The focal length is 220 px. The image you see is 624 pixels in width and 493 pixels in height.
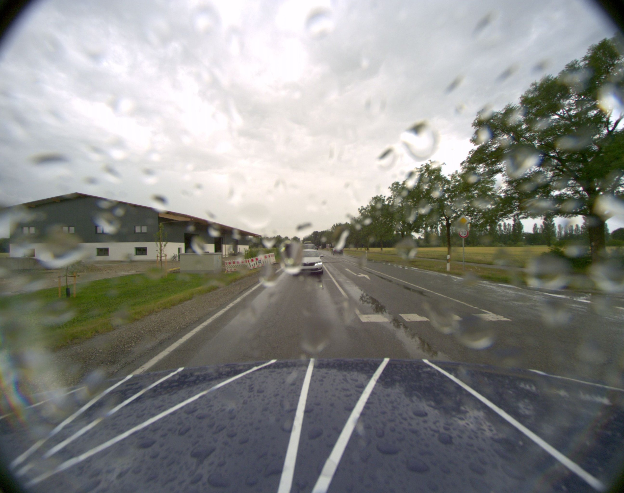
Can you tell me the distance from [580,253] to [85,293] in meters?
27.9

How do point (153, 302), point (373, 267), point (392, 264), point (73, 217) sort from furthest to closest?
point (73, 217) → point (392, 264) → point (373, 267) → point (153, 302)

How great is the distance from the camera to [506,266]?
17.2 meters

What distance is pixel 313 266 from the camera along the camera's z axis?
11.8 metres

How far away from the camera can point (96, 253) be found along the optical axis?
3415 cm

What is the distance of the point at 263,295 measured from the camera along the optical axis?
7794 millimetres

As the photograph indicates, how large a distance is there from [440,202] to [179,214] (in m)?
36.5

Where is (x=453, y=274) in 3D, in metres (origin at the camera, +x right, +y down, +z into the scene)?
(7.78, 1.43, 12.13)

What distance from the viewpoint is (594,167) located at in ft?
35.0

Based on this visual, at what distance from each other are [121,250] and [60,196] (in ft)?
37.1

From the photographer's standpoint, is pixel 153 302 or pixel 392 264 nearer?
pixel 153 302

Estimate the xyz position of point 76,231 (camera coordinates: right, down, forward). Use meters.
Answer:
(-36.70, -2.66, 33.97)

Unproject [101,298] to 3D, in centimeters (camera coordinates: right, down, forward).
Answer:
(-941, 221, 976)

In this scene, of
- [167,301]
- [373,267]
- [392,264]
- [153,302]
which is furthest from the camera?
[392,264]

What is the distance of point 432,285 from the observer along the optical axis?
9.31 m

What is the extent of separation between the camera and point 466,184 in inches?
631

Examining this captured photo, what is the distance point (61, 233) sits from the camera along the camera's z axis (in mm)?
33938

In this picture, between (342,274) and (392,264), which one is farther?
(392,264)

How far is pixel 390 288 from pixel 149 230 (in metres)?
38.9

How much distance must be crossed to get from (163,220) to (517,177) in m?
44.0

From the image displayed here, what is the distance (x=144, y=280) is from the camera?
14.8 meters

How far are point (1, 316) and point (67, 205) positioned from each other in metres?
39.3
